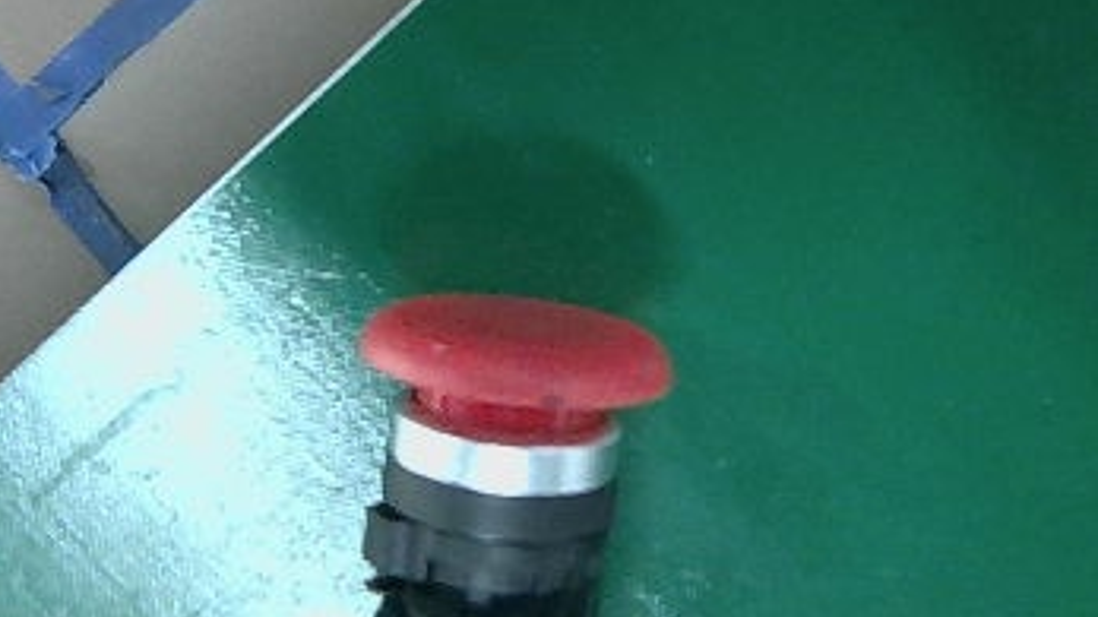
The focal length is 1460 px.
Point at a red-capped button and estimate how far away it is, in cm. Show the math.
Position in the image: (498, 368)
Edges: (378, 368), (669, 368)
Size in pixels = 669 - 378 = 291 px
Real size ≈ 3.8 cm
Distance = focal length × real size / size in pixels = 1460 × 3.8 / 291 = 19.1 cm
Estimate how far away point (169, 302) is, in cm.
20.0
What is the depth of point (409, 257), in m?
0.197
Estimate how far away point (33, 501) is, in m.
0.204
